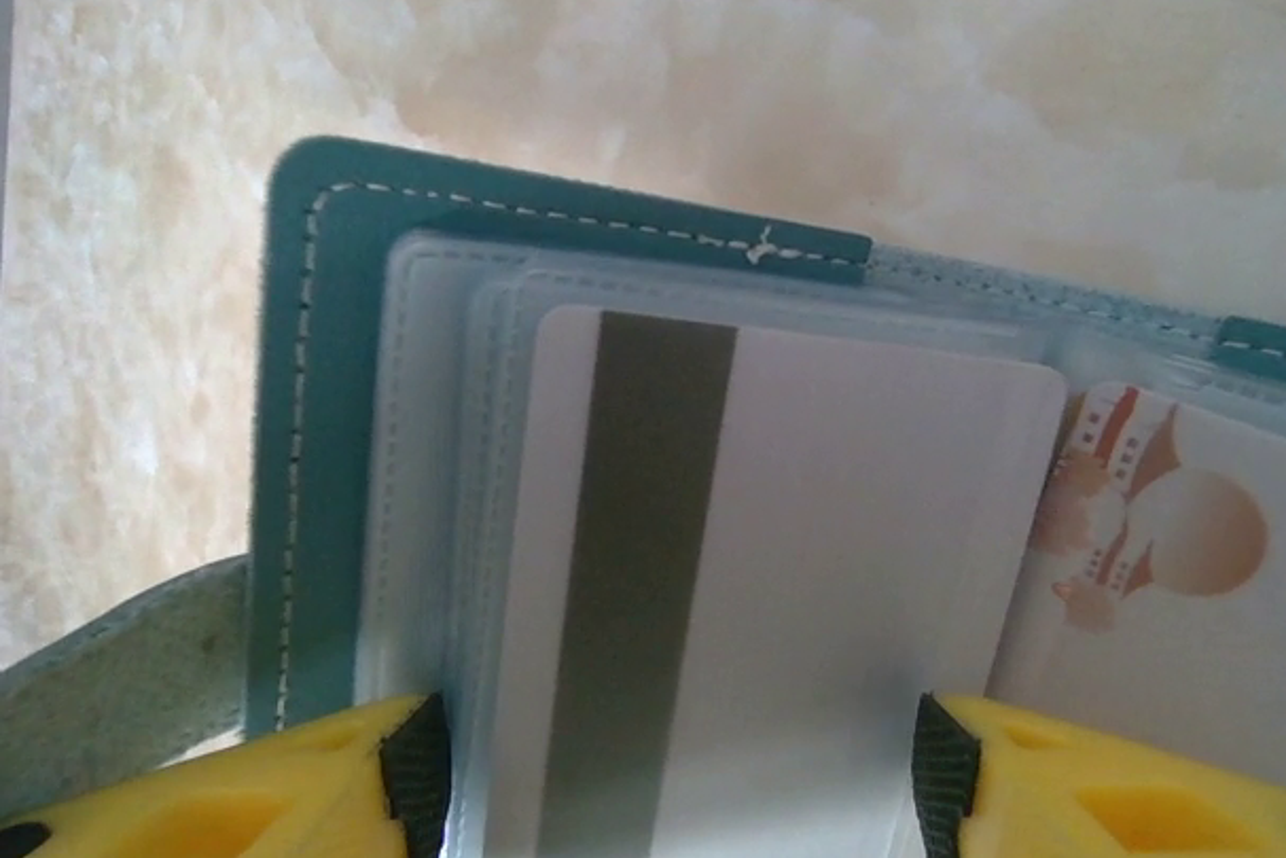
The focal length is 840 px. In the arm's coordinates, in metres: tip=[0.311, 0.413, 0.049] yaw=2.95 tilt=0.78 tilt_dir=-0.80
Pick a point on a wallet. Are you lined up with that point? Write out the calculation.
Wallet: pixel (299, 437)
Spot straight below the gripper: (683, 737)
Offset right in the image ≈ -0.017 m
Offset up in the image ≈ 0.034 m
Image right, in the arm's axes = (cos(yaw), sin(yaw)) = (cos(2.95), sin(2.95)) = (-0.982, 0.190)
Image up, in the arm's axes = (-sin(yaw), cos(yaw)) = (-0.190, -0.982)
Move = offset right × image right + offset up × image up = -0.017 × (-0.982, 0.190) + 0.034 × (-0.190, -0.982) = (0.010, -0.037) m
Target = tip + move = (0.311, 0.413) + (0.010, -0.037) = (0.321, 0.376) m
Distance to move = √(0.010² + (-0.037)²) = 0.038 m
Lined up (within 0.02 m)? 0.038 ≥ 0.02, so no
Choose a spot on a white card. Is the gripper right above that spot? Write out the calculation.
White card: pixel (848, 606)
Spot straight below the gripper: (683, 737)
Offset right in the image ≈ 0.016 m
Offset up in the image ≈ 0.015 m
Image right, in the arm's axes = (cos(yaw), sin(yaw)) = (cos(2.95), sin(2.95)) = (-0.982, 0.190)
Image up, in the arm's axes = (-sin(yaw), cos(yaw)) = (-0.190, -0.982)
Move = offset right × image right + offset up × image up = 0.016 × (-0.982, 0.190) + 0.015 × (-0.190, -0.982) = (-0.019, -0.012) m
Target = tip + move = (0.311, 0.413) + (-0.019, -0.012) = (0.292, 0.401) m
Distance to move = √((-0.019)² + (-0.012)²) = 0.022 m
Lined up (within 0.02 m)? 0.022 ≥ 0.02, so no
